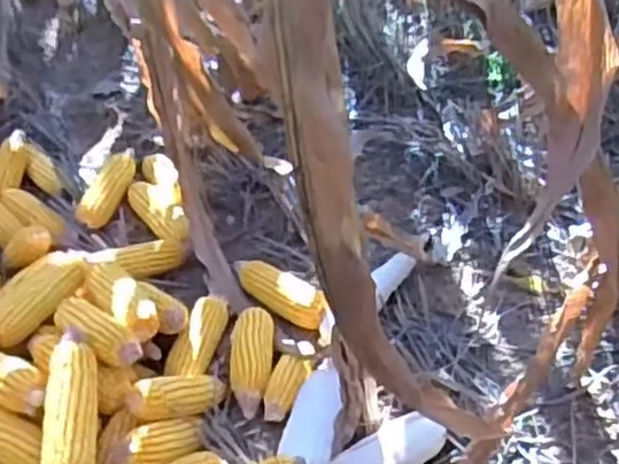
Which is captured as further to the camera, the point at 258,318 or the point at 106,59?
the point at 106,59

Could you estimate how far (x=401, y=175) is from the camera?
4.524 feet

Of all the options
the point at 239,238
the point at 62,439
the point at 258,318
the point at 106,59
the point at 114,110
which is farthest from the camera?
the point at 106,59

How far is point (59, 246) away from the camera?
1.269 meters

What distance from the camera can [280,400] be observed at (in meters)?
1.009

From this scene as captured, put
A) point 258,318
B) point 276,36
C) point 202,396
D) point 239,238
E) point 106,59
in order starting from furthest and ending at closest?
point 106,59, point 239,238, point 258,318, point 202,396, point 276,36

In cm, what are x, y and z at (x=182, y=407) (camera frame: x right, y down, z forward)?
(-15.3, 21.5, 97.0)

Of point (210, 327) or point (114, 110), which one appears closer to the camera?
point (210, 327)

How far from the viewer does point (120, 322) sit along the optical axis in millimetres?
1035

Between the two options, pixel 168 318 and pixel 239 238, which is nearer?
pixel 168 318

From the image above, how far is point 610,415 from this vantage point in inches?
37.05

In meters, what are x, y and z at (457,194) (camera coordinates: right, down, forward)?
(0.257, -0.065, 1.331)

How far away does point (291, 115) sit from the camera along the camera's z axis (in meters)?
0.554

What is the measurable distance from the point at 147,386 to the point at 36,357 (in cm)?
16.3

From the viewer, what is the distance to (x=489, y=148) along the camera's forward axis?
131.0 centimetres

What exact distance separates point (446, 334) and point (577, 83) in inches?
17.43

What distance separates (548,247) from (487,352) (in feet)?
0.874

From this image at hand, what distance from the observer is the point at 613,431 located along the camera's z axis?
91.7 centimetres

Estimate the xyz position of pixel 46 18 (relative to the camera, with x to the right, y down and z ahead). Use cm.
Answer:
(-59.8, -49.0, 196.2)

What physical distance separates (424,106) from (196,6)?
583 millimetres

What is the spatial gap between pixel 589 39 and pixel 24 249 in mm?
902

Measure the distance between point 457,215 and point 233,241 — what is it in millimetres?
377

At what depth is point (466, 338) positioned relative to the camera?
1042 millimetres
